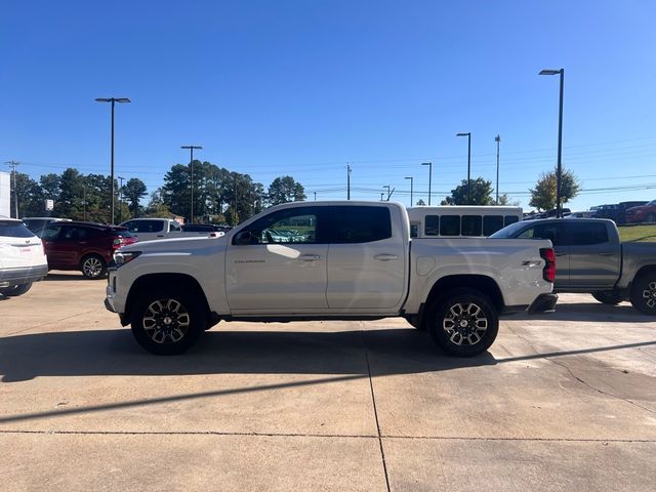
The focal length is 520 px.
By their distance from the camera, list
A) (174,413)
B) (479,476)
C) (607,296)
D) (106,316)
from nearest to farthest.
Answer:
(479,476)
(174,413)
(106,316)
(607,296)

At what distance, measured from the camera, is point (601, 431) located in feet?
14.2

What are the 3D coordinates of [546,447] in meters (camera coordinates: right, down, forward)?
(1.69, 1.55, 4.00)

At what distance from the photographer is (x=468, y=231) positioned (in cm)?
2084

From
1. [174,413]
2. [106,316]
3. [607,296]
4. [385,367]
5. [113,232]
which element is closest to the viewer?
[174,413]

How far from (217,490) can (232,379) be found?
232 cm

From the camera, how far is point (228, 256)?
6.43 meters

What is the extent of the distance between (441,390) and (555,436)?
131 cm

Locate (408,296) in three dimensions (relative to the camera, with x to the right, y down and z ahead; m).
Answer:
(1.01, 0.63, 6.48)

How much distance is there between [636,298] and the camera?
412 inches

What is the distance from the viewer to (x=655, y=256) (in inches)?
406

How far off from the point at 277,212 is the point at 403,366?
2.45 meters

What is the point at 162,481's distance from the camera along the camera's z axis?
3420 mm

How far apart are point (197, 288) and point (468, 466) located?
13.2ft

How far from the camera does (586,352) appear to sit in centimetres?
710

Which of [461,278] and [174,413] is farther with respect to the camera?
[461,278]

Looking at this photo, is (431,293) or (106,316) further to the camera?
(106,316)

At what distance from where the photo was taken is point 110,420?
443cm

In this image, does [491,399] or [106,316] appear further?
[106,316]

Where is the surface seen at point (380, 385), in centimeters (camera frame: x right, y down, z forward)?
(56, 147, 546)

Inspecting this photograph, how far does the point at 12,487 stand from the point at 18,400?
1.82m

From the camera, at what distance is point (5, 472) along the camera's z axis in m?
3.50

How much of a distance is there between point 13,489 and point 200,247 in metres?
3.57
